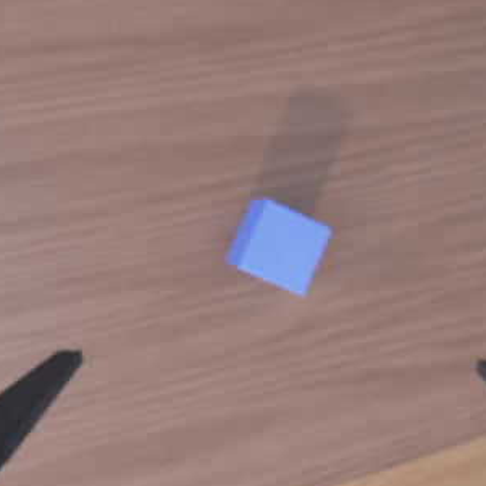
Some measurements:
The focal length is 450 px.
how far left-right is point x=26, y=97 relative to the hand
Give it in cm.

Roughly 13.0 cm to the left for point x=26, y=97.

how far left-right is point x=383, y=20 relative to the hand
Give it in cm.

Roughly 7.9 cm to the right for point x=383, y=20.

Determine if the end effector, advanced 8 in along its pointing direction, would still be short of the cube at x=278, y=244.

no

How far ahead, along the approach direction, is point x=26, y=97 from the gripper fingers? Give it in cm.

14.3 cm ahead.

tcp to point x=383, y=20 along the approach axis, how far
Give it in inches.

Roughly 7.7 in ahead of the tips.

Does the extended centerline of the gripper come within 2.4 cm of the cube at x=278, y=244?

yes

